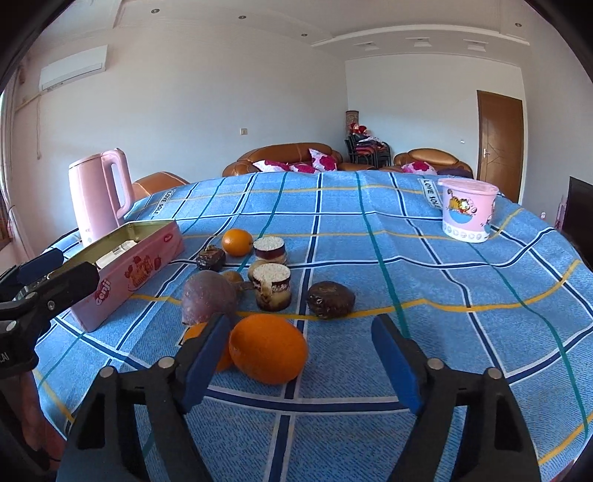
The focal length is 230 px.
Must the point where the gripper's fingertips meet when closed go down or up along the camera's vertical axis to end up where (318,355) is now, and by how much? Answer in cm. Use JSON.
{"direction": "down", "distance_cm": 3.1}

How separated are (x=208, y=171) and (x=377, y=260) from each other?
8.595 feet

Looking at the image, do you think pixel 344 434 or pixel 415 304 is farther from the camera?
pixel 415 304

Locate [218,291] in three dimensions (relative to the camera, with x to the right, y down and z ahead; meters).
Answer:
(-0.057, 0.026, 0.155)

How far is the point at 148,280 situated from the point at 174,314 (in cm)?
10.1

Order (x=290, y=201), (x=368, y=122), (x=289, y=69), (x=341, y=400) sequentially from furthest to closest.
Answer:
(x=368, y=122)
(x=289, y=69)
(x=290, y=201)
(x=341, y=400)

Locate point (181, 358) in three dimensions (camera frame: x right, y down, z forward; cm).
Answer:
(-4.4, 3.9, 7.1)

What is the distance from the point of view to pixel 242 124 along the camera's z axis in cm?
249.3

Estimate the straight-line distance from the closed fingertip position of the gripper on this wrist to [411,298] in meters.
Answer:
0.100

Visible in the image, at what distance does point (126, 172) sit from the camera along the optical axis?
0.385 metres

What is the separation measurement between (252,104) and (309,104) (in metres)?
1.140

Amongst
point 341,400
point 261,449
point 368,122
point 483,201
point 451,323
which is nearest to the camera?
point 261,449

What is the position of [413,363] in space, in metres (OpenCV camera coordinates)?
(0.042, 0.039, 0.069)

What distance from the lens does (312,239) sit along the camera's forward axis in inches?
11.94

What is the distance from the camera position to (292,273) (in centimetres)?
23.7

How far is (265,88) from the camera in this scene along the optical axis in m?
2.525

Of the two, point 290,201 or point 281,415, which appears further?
point 290,201

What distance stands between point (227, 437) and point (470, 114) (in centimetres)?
445.2

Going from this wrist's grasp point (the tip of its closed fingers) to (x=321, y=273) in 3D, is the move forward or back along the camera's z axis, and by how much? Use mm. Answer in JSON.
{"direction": "forward", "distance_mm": 101}

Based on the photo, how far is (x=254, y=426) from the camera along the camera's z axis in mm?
98

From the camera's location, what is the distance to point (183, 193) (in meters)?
0.495

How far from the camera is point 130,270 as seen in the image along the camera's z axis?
0.214m

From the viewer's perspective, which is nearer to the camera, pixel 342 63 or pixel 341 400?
pixel 341 400

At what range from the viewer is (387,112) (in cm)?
340.9

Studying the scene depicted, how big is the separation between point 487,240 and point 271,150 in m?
2.855

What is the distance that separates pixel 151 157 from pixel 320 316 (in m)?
2.511

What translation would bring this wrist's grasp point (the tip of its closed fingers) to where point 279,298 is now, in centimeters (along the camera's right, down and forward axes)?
(-1.7, -0.1, 5.5)
